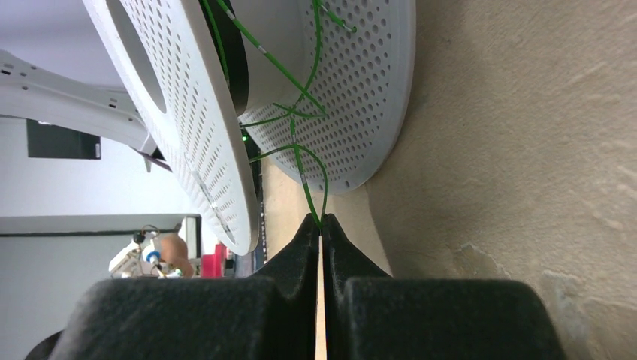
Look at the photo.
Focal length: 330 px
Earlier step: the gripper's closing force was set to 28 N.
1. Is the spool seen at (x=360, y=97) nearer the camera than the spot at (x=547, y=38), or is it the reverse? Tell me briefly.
The spot at (x=547, y=38).
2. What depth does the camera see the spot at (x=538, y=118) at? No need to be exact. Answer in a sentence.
The spot at (x=538, y=118) sits about 7 cm away.
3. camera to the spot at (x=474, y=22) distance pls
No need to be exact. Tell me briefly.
Approximately 9 cm.
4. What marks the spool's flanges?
They are covered in rows of small holes.
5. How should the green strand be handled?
Hold it firmly but pull it gently so it doesn't tangle or snap.
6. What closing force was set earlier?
The closing force was set to 28 N.
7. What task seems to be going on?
Gripping a thin green strand at a spool
